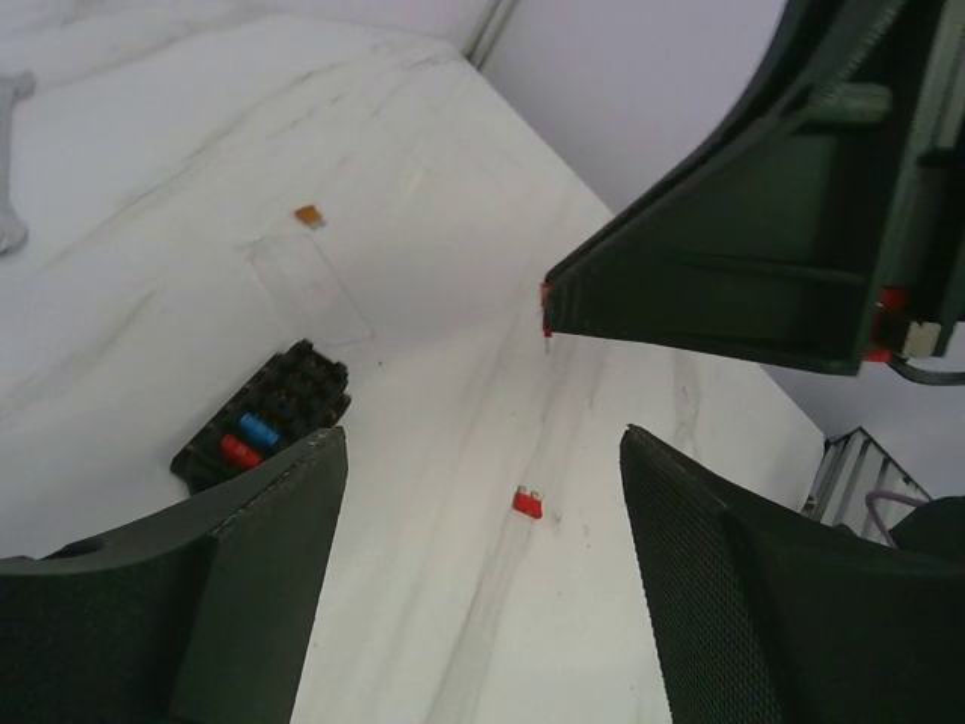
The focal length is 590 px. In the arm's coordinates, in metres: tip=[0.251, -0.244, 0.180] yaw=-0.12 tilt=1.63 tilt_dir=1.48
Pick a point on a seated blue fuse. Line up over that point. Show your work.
Seated blue fuse: at (252, 429)
Where the gripper would land: (275, 640)
Offset right in the picture ≈ -0.039 m
Offset up in the picture ≈ 0.077 m
Picture right, in the arm's axes = (cos(yaw), sin(yaw)) = (cos(-0.12), sin(-0.12)) = (0.993, -0.120)
Picture up, in the arm's axes = (-sin(yaw), cos(yaw)) = (0.120, 0.993)
Move = offset right × picture right + offset up × picture up = -0.039 × (0.993, -0.120) + 0.077 × (0.120, 0.993) = (-0.029, 0.081) m
New position = tip + move = (0.251, -0.244) + (-0.029, 0.081) = (0.222, -0.163) m
Distance to move = √((-0.029)² + 0.081²) = 0.086 m
Lined up to begin with (within 0.02 m)? 0.086 ≥ 0.02, so no
